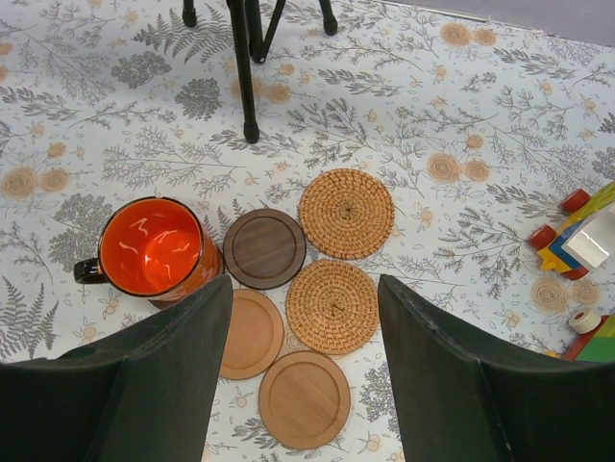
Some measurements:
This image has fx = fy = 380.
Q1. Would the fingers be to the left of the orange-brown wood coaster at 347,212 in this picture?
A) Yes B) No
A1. A)

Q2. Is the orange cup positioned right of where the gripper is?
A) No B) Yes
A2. A)

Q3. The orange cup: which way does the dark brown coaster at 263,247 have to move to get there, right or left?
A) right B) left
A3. B)

